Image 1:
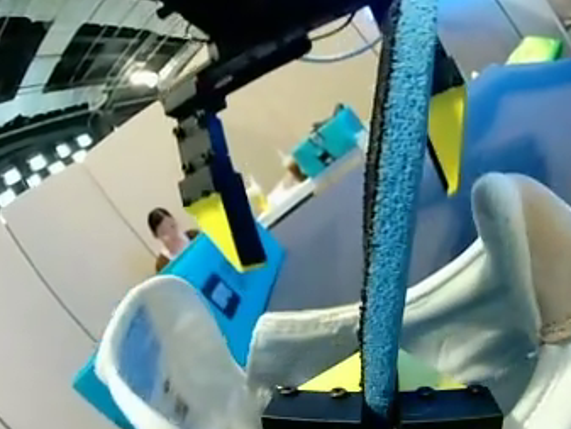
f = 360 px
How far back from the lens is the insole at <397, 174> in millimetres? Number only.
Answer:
59
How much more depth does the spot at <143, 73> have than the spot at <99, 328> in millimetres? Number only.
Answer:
4217
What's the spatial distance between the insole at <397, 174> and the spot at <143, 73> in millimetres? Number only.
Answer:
7091
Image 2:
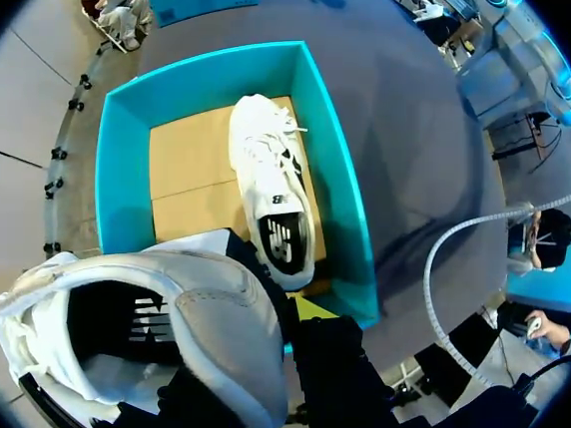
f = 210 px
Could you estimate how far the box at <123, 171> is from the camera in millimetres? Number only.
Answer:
237
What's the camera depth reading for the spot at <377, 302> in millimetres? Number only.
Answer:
200
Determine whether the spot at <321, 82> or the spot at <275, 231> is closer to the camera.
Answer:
spot at <321, 82>
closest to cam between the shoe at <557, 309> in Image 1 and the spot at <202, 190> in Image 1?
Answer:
shoe at <557, 309> in Image 1
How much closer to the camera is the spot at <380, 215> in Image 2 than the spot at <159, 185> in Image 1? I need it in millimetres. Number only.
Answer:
2144
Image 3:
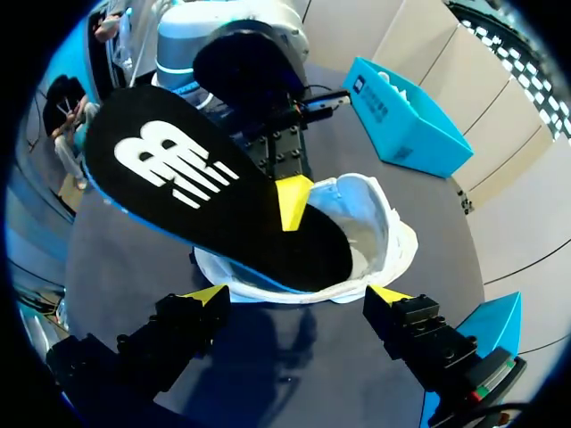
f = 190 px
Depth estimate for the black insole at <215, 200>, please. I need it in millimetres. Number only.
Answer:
79
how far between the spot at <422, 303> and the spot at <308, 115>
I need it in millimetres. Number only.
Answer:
155
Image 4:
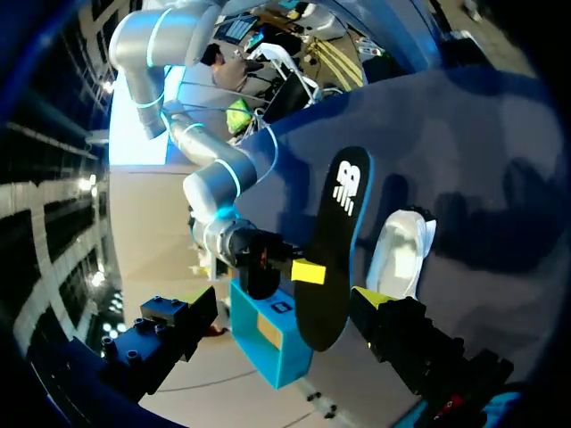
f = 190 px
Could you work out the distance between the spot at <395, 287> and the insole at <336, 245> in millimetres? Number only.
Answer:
228
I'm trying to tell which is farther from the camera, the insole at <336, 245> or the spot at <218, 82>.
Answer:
spot at <218, 82>
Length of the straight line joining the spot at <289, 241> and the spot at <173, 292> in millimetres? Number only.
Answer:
2292
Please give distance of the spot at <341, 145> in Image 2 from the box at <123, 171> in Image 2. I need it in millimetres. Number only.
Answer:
297
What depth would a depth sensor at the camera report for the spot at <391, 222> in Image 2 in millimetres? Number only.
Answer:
357
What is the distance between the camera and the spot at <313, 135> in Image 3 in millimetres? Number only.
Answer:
359
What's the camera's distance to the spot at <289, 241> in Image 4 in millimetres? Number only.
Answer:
627
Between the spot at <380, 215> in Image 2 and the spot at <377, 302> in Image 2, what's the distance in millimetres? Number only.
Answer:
196
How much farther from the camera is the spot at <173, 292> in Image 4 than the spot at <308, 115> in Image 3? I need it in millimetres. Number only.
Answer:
1951
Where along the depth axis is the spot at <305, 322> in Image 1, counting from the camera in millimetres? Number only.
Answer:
130
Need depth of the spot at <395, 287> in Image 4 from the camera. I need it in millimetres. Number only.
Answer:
312
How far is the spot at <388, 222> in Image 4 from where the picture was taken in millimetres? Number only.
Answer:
245
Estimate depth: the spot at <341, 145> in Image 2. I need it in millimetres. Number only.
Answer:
210
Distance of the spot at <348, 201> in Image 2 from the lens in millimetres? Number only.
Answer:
225
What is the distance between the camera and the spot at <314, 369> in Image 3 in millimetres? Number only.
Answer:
182
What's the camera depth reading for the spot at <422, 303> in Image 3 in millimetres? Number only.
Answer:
66
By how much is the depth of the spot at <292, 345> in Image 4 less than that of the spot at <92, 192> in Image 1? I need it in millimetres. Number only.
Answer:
1802
